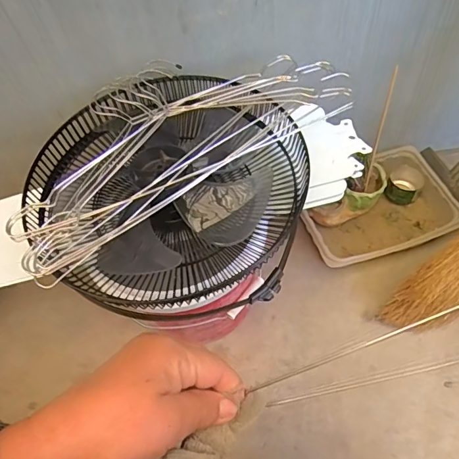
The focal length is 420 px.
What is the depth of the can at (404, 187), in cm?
86.4
